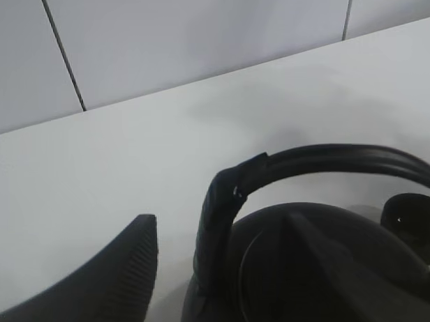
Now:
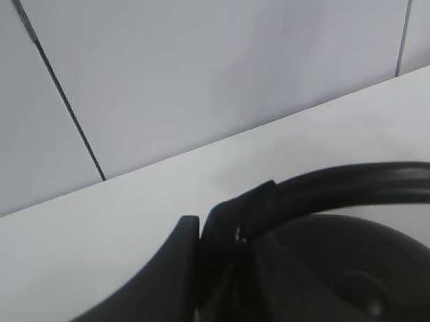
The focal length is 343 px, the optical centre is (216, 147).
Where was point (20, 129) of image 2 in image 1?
[11, 50]
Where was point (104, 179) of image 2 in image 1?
[84, 109]
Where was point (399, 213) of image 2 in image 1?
[332, 135]
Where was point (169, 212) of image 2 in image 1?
[144, 134]
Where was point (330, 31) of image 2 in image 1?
out of view
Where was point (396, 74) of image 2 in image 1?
[343, 38]
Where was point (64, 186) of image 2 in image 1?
[47, 112]
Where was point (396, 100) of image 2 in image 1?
[341, 58]
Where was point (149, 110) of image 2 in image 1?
[129, 46]
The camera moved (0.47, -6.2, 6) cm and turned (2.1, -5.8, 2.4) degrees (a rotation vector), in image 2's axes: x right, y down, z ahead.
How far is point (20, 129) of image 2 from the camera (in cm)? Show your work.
Match in image 1: (11, 50)
Lens distortion: small
With the camera's turn undone = (11, 50) rotated by (-2.1, 5.8, -2.4) degrees = (54, 76)
Shift in y = 76 - 129 = -53 px
Pixels from centre = 76 - 147 = -71 px
Depth = (focal length * move down - pixels from centre * move ahead) / shift = (343 * (-6.2) - (-71) * 6) / (-53) = (-2126.6 - (-426)) / (-53) = -1700.6 / (-53) = 32.1 cm
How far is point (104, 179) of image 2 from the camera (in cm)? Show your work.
Match in image 1: (84, 109)
Lens distortion: small
With the camera's turn undone = (84, 109) rotated by (-2.1, 5.8, -2.4) degrees = (122, 127)
Shift in y = 127 - 179 = -52 px
Pixels from centre = 127 - 147 = -20 px
Depth = (focal length * move down - pixels from centre * move ahead) / shift = (343 * (-6.2) - (-20) * 6) / (-52) = (-2126.6 - (-120)) / (-52) = -2006.6 / (-52) = 38.6 cm
